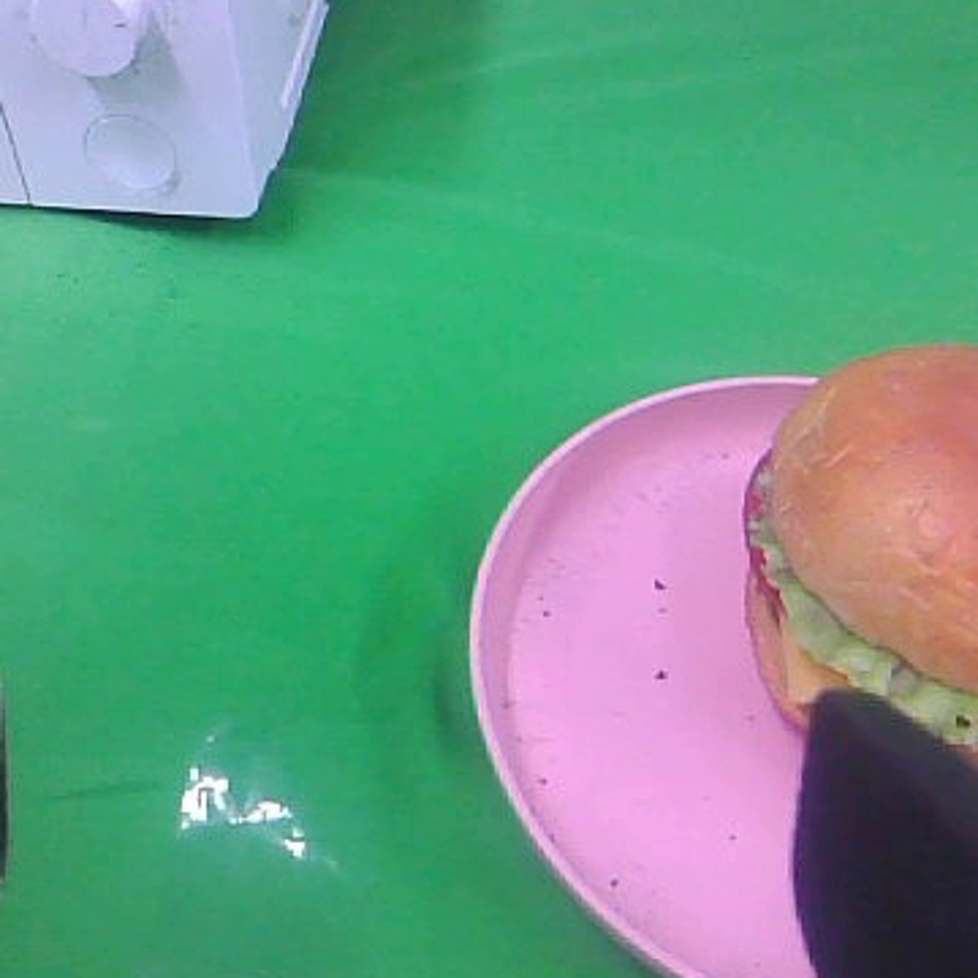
Operator: Work out how far left or right the pink plate at <631, 718> is from the claw. Answer in cm.
Robot: right: 7.2
Operator: how far do the fingers have to go forward to get to the pink plate at <631, 718>
Answer in cm.
Robot: 25.4
